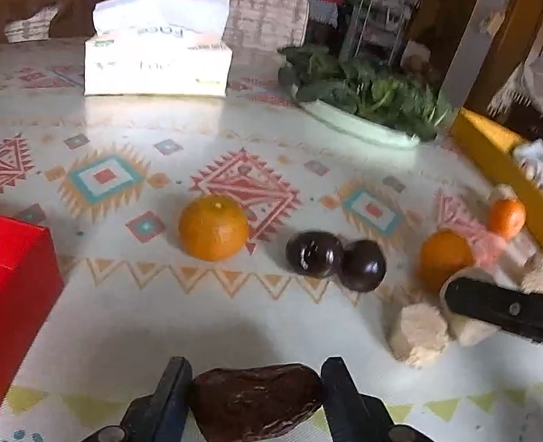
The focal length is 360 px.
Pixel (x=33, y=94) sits 29.0 cm from the camera.
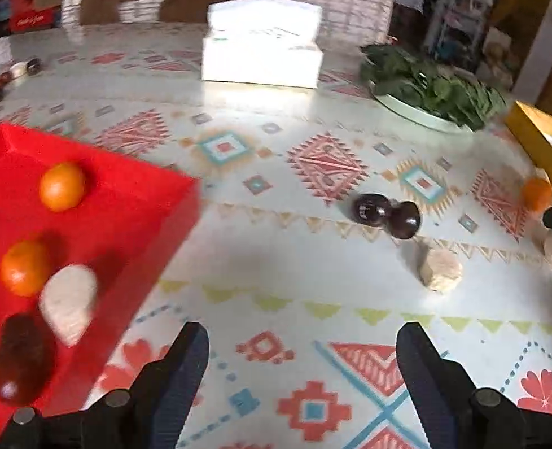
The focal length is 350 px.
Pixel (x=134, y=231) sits 21.7 cm from the camera.
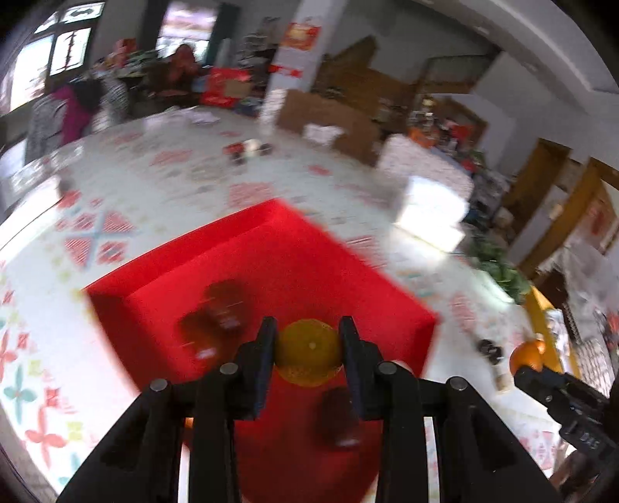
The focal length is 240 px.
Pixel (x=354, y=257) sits 24.6 cm from the camera.
